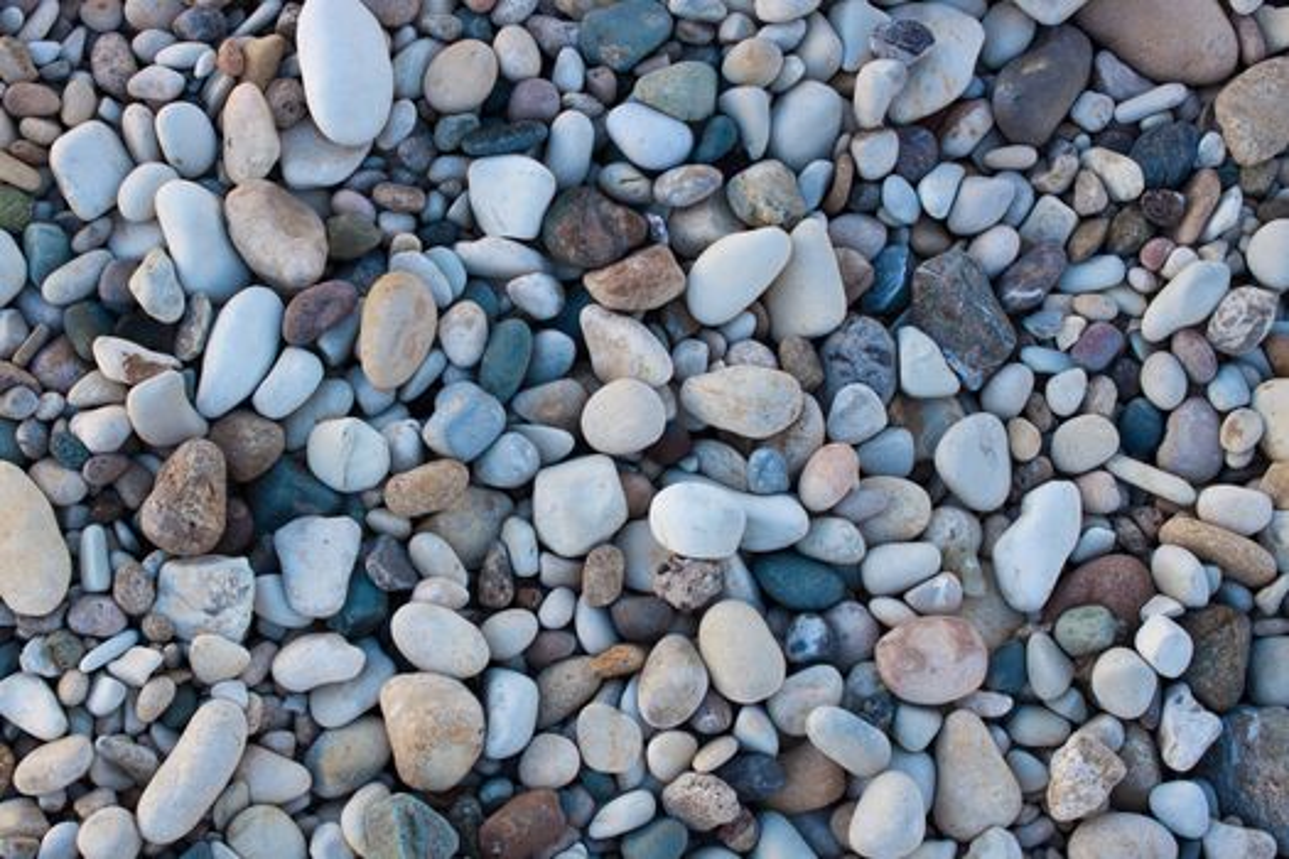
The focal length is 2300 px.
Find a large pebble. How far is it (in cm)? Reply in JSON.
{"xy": [192, 774], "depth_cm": 74.7}
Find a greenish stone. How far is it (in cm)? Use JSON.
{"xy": [799, 582], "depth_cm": 80.2}
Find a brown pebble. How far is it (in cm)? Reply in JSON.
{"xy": [1221, 550], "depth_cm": 80.8}
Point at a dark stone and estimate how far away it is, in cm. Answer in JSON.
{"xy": [963, 315], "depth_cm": 83.6}
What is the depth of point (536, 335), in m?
0.829
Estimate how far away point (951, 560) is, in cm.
81.7
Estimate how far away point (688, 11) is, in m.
0.848
